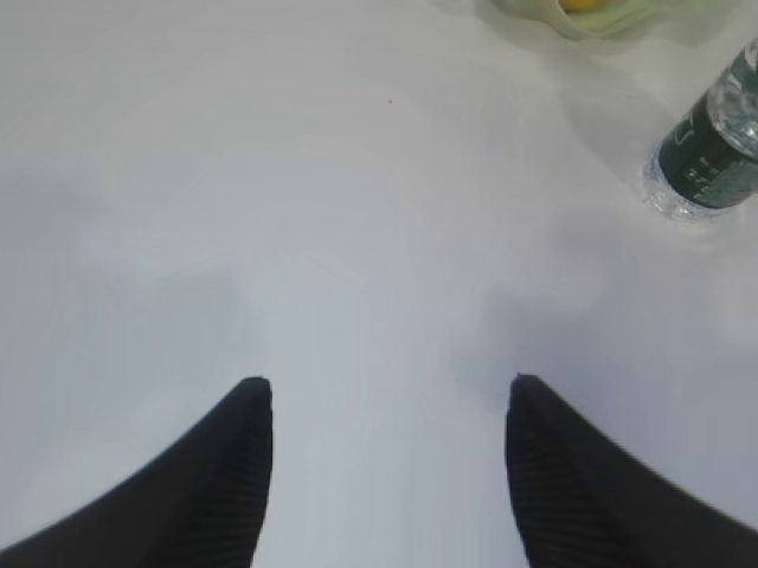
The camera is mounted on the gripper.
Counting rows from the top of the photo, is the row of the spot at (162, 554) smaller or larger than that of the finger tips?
larger
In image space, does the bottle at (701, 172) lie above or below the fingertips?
above
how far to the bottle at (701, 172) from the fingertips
28.4 centimetres
